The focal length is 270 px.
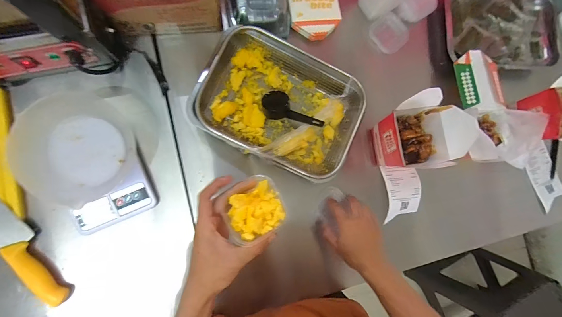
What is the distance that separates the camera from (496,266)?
120.5cm

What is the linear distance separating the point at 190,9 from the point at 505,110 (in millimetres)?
669

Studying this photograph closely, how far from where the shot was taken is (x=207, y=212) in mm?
347

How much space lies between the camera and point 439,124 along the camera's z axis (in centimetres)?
49.9

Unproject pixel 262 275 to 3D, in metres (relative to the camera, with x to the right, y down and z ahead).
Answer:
(-0.043, 0.278, 0.646)

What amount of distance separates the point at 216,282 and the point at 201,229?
6.6cm

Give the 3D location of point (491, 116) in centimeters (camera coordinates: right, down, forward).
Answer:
(46.9, -9.3, 60.5)

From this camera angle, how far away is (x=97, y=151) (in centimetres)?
45.9

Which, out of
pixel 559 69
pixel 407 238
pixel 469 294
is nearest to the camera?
pixel 559 69

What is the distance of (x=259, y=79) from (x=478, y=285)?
1586 mm

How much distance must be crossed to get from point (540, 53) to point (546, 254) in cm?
131.9

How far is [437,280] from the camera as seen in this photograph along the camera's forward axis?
1.20 metres

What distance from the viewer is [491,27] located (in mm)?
628

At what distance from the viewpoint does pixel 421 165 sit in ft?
1.70

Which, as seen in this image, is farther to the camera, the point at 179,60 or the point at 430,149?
the point at 179,60

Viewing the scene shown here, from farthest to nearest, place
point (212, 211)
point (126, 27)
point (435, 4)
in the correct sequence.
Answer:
point (435, 4) > point (126, 27) > point (212, 211)

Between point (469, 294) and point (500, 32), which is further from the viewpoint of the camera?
point (469, 294)

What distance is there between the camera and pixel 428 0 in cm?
59.7

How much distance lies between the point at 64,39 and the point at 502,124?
840 millimetres

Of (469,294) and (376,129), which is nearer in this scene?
(376,129)

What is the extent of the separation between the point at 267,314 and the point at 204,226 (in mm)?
221

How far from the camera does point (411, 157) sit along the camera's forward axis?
52.7cm

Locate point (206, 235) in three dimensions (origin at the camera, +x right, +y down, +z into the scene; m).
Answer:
(-0.092, 0.095, 0.334)
